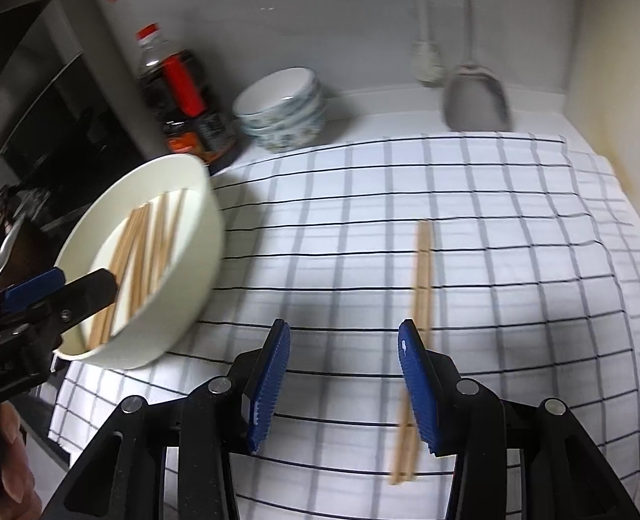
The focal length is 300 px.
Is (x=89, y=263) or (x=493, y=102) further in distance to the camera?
(x=89, y=263)

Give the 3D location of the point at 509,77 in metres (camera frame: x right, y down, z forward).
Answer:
(0.290, -0.289, 0.338)

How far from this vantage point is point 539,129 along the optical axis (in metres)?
0.339

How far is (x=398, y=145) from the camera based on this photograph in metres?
0.340

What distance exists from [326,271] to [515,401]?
0.677 feet

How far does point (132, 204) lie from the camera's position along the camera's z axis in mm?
406

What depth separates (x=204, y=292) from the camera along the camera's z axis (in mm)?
287

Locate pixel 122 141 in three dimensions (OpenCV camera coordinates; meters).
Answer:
(-0.351, -0.206, 0.419)

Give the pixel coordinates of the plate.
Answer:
[204,229]

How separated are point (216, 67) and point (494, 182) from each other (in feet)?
1.447

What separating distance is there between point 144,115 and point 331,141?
1.157 feet

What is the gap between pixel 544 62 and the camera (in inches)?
11.56

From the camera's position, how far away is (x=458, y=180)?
0.309 metres

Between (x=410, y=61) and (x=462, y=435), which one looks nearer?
(x=462, y=435)

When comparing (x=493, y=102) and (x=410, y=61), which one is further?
(x=410, y=61)

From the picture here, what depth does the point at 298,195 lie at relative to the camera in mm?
358

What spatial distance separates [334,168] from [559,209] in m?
0.272

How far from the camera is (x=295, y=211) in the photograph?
346mm
